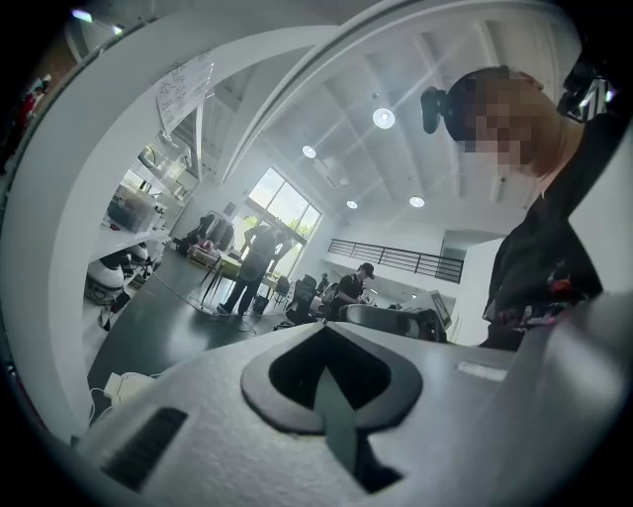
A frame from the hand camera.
Query: In terms of distance to the camera, which is greater: point (226, 153) or point (330, 194)?
A. point (330, 194)
B. point (226, 153)
Result: A
Query: In terms of distance to the camera, which is greater: point (455, 241) or point (297, 115)?
A. point (297, 115)
B. point (455, 241)
Result: B
Query: How far apart are point (226, 153) and point (306, 290) in real space, point to point?
A. 1.53 m
B. 3.22 m
C. 6.74 m
D. 0.73 m
Result: B
Query: Distance between point (184, 273) and point (297, 115) please
A. 40.51 m
B. 20.71 m
C. 10.59 m
D. 5.41 m
Result: D
Query: What is the distance between the camera and point (306, 290)?
A. 2.94 m
B. 0.65 m
C. 1.78 m
D. 1.08 m
Result: A
Query: distance from camera to point (184, 273)?
A. 5.45 m
B. 3.61 m
C. 2.39 m
Result: C
Query: Give me the range from the camera to point (216, 286).
A. 2.62 m
B. 0.55 m
C. 1.20 m
Result: A
